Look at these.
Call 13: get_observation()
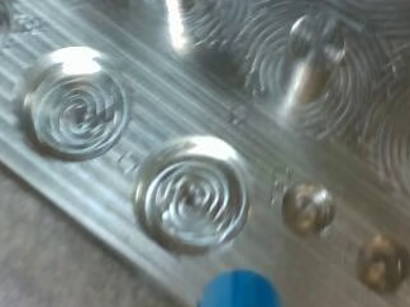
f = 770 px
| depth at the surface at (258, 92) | 27cm |
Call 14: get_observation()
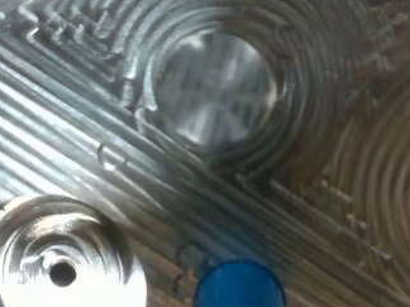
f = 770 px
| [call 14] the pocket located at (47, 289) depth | 16cm |
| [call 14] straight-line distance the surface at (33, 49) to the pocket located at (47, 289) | 5cm |
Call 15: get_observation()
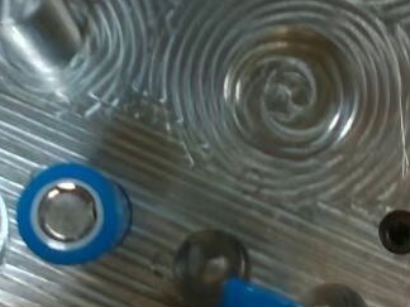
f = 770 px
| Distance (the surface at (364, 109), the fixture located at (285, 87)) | 2cm |
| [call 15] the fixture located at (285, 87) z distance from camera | 18cm |
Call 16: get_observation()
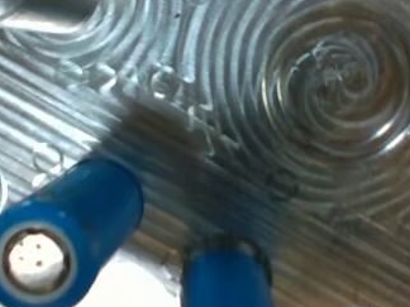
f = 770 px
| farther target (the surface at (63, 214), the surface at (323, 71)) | The surface at (323, 71) |
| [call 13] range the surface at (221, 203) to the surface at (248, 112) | 3cm |
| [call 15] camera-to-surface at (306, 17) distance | 19cm |
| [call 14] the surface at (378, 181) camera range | 15cm |
